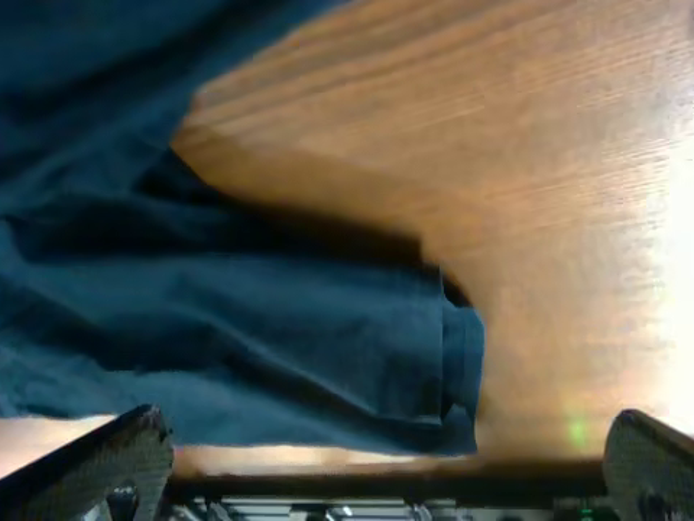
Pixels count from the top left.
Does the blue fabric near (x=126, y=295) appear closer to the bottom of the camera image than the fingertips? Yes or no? no
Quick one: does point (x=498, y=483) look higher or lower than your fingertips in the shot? lower
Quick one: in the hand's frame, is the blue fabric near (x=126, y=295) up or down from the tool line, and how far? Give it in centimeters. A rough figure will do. down 8 centimeters
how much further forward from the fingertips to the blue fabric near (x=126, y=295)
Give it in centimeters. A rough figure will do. roughly 20 centimeters
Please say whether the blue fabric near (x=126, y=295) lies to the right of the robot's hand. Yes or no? no
